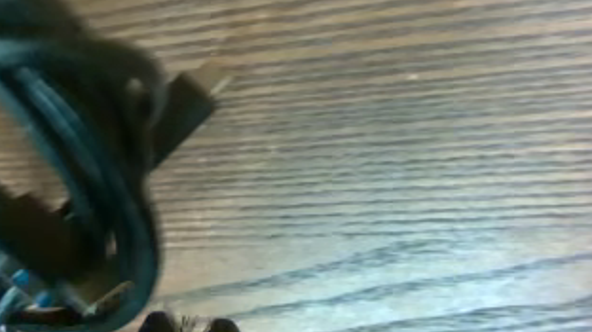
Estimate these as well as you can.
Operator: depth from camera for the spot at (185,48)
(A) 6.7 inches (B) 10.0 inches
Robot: A
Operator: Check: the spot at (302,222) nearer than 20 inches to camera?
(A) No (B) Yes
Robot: B
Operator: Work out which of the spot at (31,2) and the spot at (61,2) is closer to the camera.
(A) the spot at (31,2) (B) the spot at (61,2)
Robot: A
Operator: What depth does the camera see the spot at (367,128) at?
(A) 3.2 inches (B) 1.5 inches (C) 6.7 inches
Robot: C
